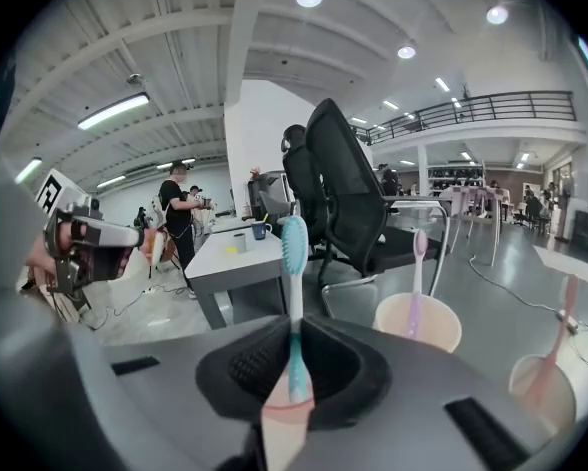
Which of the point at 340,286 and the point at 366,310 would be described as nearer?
the point at 366,310

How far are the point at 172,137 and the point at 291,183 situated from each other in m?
3.75

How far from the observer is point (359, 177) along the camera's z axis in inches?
18.59

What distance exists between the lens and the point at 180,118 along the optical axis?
6.657ft

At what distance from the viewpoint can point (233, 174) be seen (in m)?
2.20

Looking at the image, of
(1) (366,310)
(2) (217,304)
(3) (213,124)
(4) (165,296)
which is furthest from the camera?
(3) (213,124)

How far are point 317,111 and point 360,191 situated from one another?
0.32m

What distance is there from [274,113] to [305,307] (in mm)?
3442

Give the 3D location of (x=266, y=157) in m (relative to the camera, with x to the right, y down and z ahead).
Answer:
(-0.505, -1.433, 2.582)

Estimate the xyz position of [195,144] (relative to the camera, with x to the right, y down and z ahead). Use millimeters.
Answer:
(-2711, -2526, 3397)

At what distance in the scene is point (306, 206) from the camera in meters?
1.07

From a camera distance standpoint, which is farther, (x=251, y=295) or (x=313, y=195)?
(x=313, y=195)

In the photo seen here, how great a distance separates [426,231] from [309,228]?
2385 mm

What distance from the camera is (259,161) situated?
98.05 inches

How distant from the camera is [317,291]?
1.04 m

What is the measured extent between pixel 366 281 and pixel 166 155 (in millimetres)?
5337

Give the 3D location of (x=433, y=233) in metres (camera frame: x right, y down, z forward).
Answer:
(2.294, -0.052, 1.948)

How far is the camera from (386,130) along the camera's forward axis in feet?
15.48

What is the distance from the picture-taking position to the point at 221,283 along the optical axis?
0.53 meters

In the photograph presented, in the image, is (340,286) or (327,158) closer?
(327,158)

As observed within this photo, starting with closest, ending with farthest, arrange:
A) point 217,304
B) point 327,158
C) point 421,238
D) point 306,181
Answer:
point 421,238
point 217,304
point 327,158
point 306,181

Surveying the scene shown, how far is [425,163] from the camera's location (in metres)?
3.69

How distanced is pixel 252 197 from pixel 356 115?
591.6 cm
